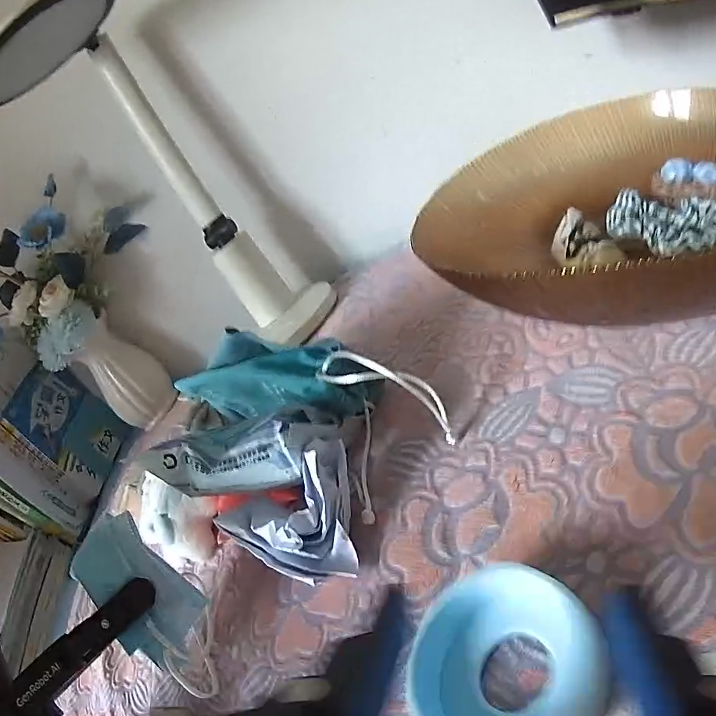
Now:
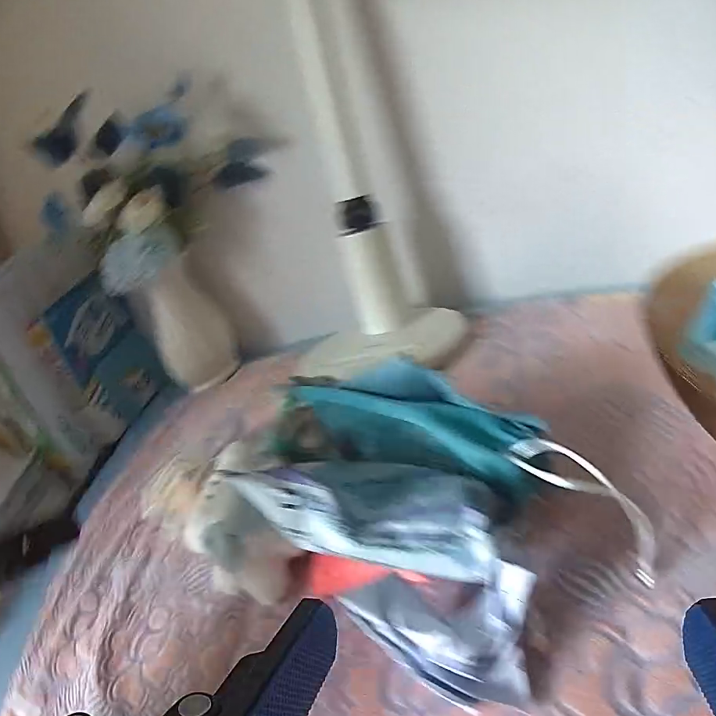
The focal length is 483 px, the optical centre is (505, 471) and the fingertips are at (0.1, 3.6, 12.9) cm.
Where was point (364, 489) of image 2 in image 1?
[223, 437]
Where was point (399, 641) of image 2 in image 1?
[258, 542]
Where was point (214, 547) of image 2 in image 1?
[156, 530]
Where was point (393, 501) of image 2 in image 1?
[233, 435]
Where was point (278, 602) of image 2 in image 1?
[209, 558]
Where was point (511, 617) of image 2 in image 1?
[316, 492]
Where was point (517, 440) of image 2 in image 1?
[324, 361]
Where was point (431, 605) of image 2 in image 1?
[277, 508]
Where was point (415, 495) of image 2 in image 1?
[252, 427]
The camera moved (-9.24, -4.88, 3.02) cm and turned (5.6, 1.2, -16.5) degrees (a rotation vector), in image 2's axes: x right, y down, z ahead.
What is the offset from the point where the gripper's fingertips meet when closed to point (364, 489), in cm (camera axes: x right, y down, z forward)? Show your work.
Same point in image 1: (223, 437)
Lens distortion: too large to triangulate
Depth by eye ≈ 19.8 cm
Right of the camera ≈ -6.0 cm
Down from the camera ≈ 0.8 cm
From the fingertips = (right, down, depth) − fingertips = (-6.0, 0.8, 19.8) − (0.1, 3.6, 12.9) = (-6.1, -2.8, 6.9) cm
Between the fingers? no
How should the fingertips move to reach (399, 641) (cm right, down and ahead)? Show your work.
Same point in image 1: (258, 542)
Lens distortion: too large to triangulate
Depth by eye ≈ 17.9 cm
Right of the camera ≈ -4.2 cm
Down from the camera ≈ 6.7 cm
From the fingertips = (right, down, depth) − fingertips = (-4.2, 6.7, 17.9) − (0.1, 3.6, 12.9) = (-4.3, 3.1, 5.0) cm
Between the fingers? no
